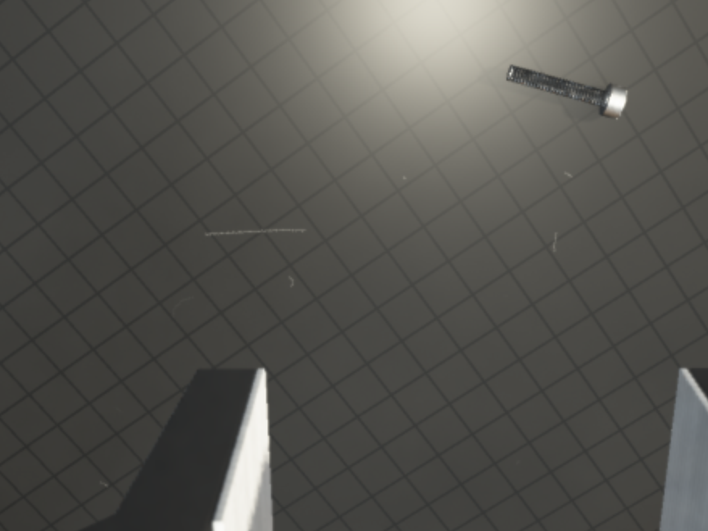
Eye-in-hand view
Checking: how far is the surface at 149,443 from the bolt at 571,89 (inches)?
8.3 in
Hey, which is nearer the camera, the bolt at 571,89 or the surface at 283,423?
the bolt at 571,89
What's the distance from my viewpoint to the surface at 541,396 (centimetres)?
Looks like 36.7 cm.
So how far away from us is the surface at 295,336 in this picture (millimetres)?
Close to 363 mm.
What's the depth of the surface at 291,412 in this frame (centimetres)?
Depth: 37.3 cm.
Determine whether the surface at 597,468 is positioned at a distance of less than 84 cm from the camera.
yes
